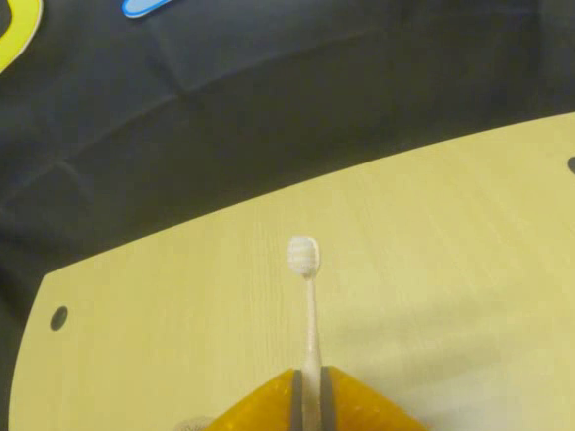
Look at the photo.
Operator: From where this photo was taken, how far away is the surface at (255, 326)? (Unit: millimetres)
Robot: 287 mm
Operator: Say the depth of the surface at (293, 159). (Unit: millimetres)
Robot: 535 mm
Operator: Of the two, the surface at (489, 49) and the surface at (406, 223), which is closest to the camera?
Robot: the surface at (406, 223)
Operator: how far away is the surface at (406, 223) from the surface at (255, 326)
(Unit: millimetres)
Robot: 198 mm
